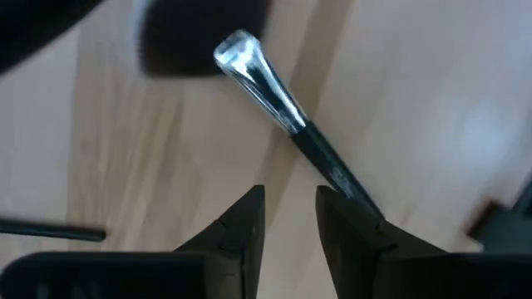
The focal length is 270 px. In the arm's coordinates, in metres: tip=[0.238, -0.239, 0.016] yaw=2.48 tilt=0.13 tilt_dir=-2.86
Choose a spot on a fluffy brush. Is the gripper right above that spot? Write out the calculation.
Fluffy brush: at (274, 98)
Spot straight below the gripper: (284, 179)
Gap right in the image ≈ -0.006 m
Gap up in the image ≈ 0.040 m
Image right, in the arm's axes = (cos(yaw), sin(yaw)) = (cos(2.48), sin(2.48)) = (-0.789, 0.614)
Image up, in the arm's axes = (-sin(yaw), cos(yaw)) = (-0.614, -0.789)
Move = gap right × image right + gap up × image up = -0.006 × (-0.789, 0.614) + 0.040 × (-0.614, -0.789) = (-0.020, -0.035) m
Goal = tip + move = (0.238, -0.239) + (-0.020, -0.035) = (0.218, -0.274) m
Length of the move = √((-0.020)² + (-0.035)²) = 0.040 m
Lined up (within 0.02 m)? 0.040 ≥ 0.02, so no
